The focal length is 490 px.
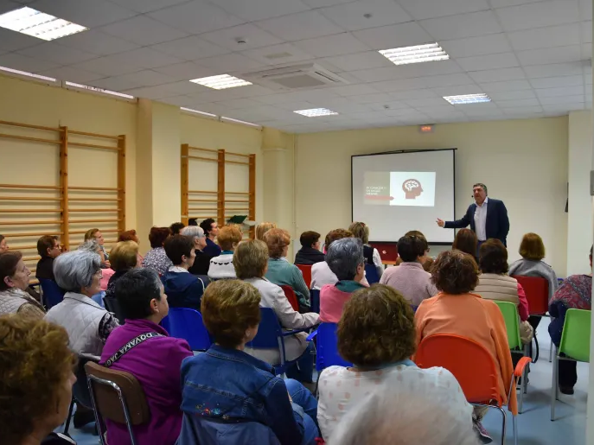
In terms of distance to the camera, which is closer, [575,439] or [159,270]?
[575,439]

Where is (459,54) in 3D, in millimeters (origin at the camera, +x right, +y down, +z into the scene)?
(1788, -1854, 5320)

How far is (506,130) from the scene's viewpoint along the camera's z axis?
30.1 ft

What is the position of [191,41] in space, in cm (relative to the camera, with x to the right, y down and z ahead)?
(-108, -185, 501)

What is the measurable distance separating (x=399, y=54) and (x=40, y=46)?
3.88m

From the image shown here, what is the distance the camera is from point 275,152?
10754mm

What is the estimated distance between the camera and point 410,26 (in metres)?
4.54

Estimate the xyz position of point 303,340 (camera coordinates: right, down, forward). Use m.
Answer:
(0.04, 0.76, 3.15)

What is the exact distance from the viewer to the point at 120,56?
5.51 metres

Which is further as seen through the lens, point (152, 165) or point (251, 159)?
point (251, 159)

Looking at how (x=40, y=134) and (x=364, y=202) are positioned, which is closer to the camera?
(x=40, y=134)

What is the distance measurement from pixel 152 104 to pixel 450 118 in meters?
5.37

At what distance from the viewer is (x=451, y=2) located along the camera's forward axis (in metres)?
3.96

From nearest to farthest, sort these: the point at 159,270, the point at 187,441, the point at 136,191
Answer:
the point at 187,441 → the point at 159,270 → the point at 136,191

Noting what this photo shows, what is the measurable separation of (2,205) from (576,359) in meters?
6.55

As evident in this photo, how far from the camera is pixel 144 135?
7.92 metres

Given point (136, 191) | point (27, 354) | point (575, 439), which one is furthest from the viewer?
point (136, 191)

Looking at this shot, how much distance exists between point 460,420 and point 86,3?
13.9ft

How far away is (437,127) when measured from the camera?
973 centimetres

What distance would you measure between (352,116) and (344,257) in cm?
650

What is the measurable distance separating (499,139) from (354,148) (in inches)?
116

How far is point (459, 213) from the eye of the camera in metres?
9.54

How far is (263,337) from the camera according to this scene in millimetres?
2978
